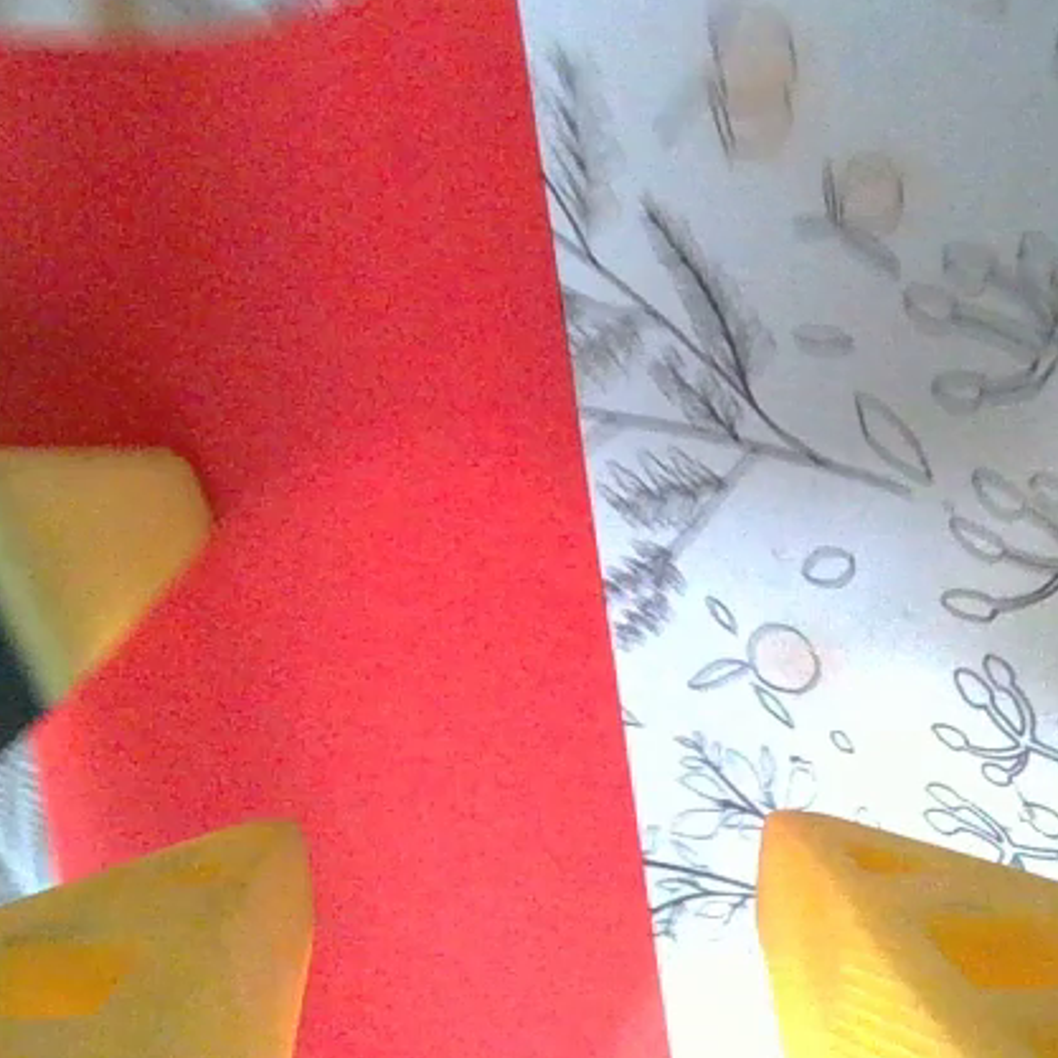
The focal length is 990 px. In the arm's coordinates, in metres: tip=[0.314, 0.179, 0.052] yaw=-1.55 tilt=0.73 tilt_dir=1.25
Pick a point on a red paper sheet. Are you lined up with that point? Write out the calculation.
Red paper sheet: at (265, 257)
Where the gripper would land if lowered straight down: (755, 705)
Error right in the image ~ -0.082 m
Error up in the image ~ 0.058 m
Image right, in the arm's axes = (cos(yaw), sin(yaw)) = (cos(-1.55), sin(-1.55)) = (0.021, -1.000)
Image up, in the arm's axes = (-sin(yaw), cos(yaw)) = (1.000, 0.021)
Move = error right * image right + error up * image up = -0.082 * (0.021, -1.000) + 0.058 * (1.000, 0.021) = (0.056, 0.083) m
New position = tip + move = (0.314, 0.179) + (0.056, 0.083) = (0.370, 0.262) m
Length of the move = sqrt(0.056**2 + 0.083**2) = 0.100 m
Lined up (within 0.02 m)? 0.100 >= 0.02, so no
